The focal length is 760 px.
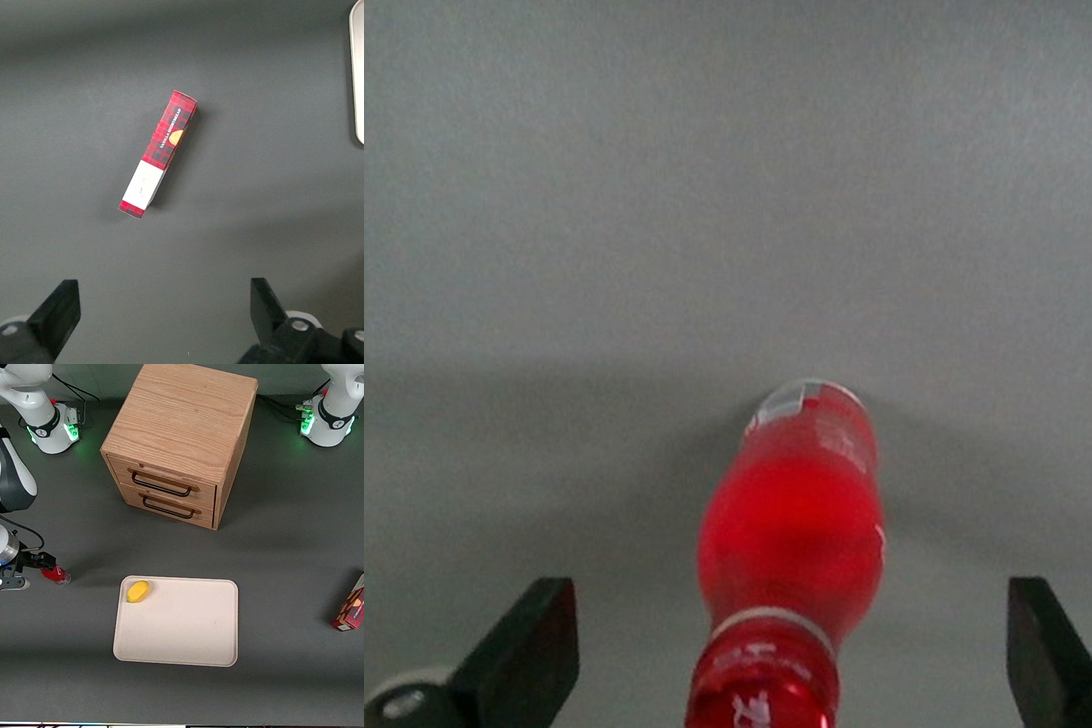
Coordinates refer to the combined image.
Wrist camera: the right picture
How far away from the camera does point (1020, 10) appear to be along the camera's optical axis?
10.59 inches

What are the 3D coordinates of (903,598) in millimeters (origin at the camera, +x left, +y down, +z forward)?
(-74, 98, 313)

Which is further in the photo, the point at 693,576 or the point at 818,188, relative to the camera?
the point at 693,576

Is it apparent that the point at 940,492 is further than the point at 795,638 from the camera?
Yes

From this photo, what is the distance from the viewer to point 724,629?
0.15 m

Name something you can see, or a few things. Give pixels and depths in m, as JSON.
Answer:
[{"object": "bottle", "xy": [788, 539], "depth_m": 0.175}]

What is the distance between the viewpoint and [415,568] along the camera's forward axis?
0.34m

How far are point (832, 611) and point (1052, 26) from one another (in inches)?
9.21

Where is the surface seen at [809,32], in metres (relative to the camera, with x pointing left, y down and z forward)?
(-0.031, -0.127, 0.281)

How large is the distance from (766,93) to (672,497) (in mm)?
167

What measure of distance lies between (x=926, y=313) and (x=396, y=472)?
0.23 m

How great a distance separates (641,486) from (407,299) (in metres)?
0.12

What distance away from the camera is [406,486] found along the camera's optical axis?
33.2 cm

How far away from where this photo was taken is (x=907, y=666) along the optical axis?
12.53 inches

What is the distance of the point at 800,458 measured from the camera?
0.20 metres

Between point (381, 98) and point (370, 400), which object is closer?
point (381, 98)

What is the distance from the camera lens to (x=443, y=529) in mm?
334

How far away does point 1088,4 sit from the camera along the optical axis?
0.870ft
